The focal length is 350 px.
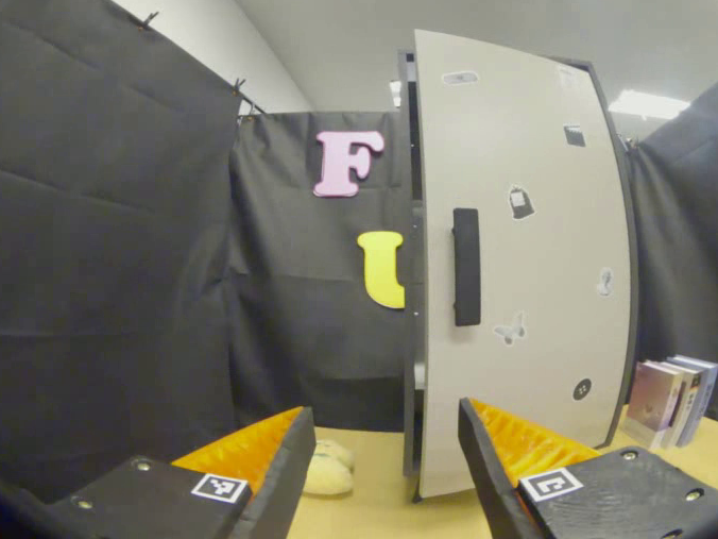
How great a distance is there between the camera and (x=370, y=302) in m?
1.22

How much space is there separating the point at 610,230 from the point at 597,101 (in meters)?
0.34

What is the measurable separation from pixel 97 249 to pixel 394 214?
3.413ft

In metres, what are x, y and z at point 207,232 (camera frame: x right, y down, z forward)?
(-0.577, -0.145, 1.193)

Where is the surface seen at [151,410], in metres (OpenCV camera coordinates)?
(-0.641, 0.523, 0.828)

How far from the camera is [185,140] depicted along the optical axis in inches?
41.14

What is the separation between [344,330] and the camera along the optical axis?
3.944ft

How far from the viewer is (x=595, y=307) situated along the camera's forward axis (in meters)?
0.50

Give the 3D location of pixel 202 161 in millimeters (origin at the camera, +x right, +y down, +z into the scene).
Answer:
(-612, -454, 1146)

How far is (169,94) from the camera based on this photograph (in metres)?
0.92

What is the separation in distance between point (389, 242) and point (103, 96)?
113.6 cm

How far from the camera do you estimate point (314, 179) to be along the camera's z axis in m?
1.32

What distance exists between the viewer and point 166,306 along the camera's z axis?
38.06 inches

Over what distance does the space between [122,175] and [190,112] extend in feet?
1.50

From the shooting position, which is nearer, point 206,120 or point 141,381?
point 141,381

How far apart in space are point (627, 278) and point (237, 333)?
49.48 inches

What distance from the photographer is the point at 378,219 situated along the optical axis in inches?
50.49

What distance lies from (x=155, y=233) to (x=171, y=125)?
0.44 metres

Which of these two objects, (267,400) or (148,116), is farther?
(267,400)

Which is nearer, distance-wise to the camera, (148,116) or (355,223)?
(148,116)

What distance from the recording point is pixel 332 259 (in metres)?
1.25
